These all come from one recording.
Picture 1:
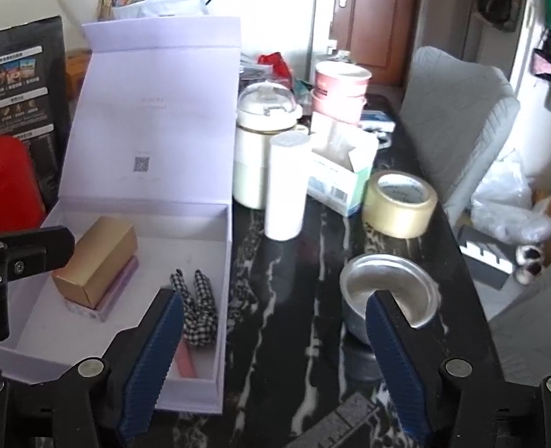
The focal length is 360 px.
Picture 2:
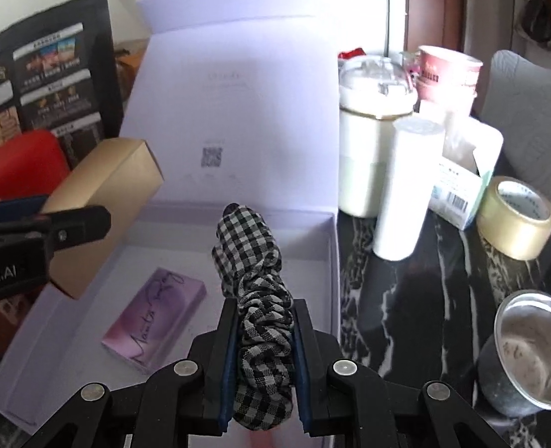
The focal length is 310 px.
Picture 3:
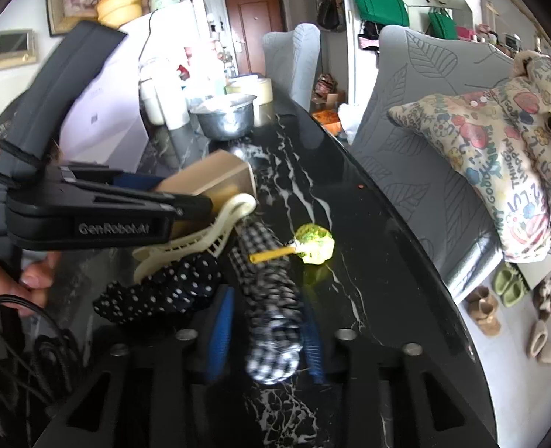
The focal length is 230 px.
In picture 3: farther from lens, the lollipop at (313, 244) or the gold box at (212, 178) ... The gold box.
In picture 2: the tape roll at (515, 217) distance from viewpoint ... 25.9 cm.
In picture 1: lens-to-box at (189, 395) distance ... 25.7 cm.
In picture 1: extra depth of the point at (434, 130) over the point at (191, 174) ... 29.7 cm.
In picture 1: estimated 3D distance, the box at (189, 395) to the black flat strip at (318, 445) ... 10.8 cm.
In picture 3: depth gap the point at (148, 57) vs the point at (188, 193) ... 21.7 cm.
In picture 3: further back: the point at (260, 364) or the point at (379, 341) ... The point at (379, 341).
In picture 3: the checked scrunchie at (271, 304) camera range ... 9.9 cm.
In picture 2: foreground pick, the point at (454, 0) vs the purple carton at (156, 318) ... The purple carton at (156, 318).
